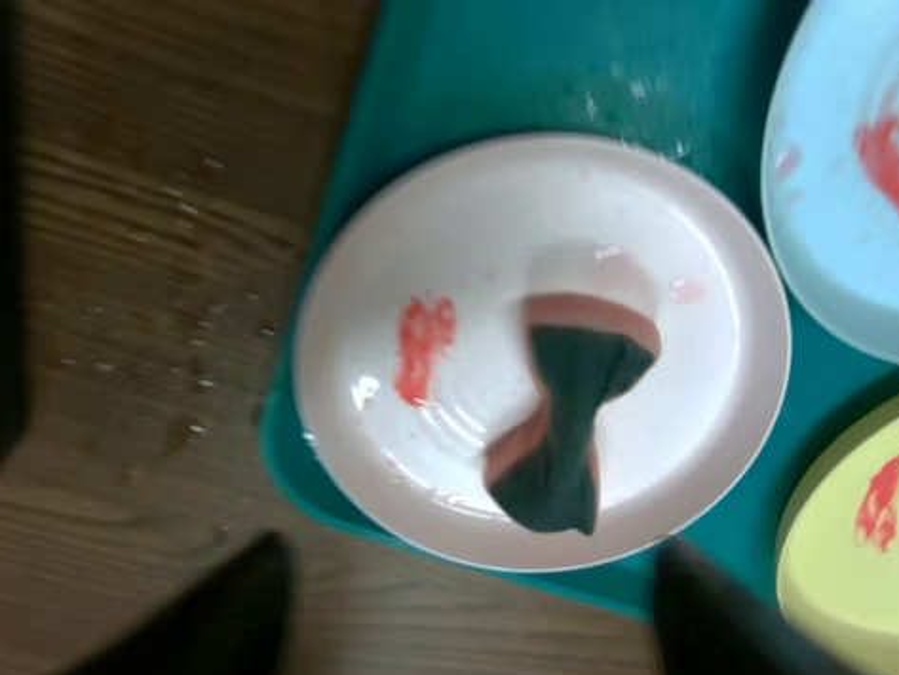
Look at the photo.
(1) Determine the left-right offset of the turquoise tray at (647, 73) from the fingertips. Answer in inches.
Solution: 2.3 in right.
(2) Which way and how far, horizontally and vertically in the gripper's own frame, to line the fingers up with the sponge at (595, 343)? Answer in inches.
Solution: 1.7 in right / 0.9 in down.
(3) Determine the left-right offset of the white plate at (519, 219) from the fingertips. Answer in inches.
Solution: 0.7 in right.
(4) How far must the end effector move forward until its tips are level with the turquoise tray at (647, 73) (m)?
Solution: 0.156 m.
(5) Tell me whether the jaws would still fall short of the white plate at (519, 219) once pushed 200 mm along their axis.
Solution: No.
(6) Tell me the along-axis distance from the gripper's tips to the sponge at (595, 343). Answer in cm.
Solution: 12.6 cm.
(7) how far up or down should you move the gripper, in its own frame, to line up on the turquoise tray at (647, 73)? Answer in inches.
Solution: 2.5 in up.
